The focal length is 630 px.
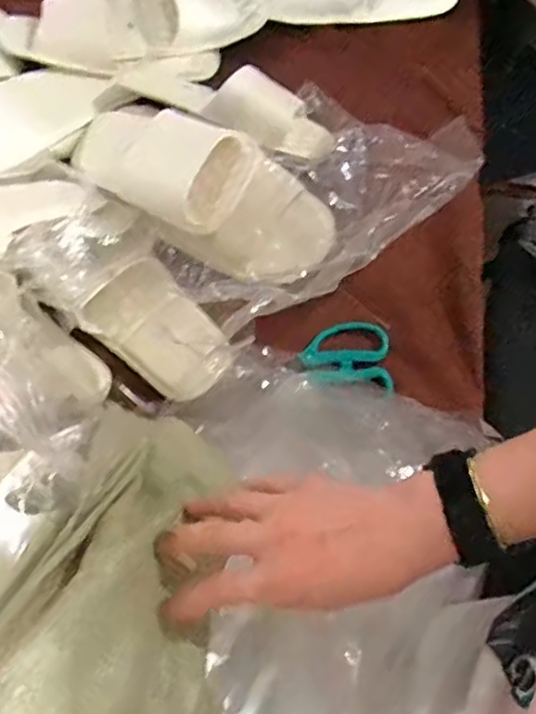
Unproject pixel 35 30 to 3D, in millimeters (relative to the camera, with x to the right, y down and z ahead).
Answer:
(-253, -358, 677)

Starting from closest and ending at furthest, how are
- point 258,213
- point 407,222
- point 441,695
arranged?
point 441,695, point 407,222, point 258,213

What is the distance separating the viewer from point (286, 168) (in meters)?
0.585

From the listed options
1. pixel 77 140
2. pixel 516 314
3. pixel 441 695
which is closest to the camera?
pixel 441 695

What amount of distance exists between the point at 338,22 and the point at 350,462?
526 millimetres

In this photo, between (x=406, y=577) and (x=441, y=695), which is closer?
(x=406, y=577)

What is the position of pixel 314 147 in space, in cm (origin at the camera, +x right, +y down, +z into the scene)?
(4.7, -21.1, 61.7)

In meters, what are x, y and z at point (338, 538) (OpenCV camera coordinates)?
(0.042, 0.106, 0.383)

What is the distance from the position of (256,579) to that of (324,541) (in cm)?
5.0

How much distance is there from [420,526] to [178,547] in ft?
0.522

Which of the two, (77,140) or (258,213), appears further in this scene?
(77,140)

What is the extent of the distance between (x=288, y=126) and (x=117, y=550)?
0.418 m

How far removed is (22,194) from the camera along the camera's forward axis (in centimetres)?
53.6

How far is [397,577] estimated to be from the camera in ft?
1.242

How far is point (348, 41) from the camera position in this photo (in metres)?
0.712

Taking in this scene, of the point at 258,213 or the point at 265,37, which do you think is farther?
the point at 265,37

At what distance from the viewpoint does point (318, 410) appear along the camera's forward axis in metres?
0.536

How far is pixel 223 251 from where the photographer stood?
0.595 m

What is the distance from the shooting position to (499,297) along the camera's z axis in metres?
0.946

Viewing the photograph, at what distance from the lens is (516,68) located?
97.9 centimetres

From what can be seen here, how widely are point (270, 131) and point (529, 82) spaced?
2.063 ft

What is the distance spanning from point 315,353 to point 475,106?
35.0cm

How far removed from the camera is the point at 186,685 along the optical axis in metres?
0.409
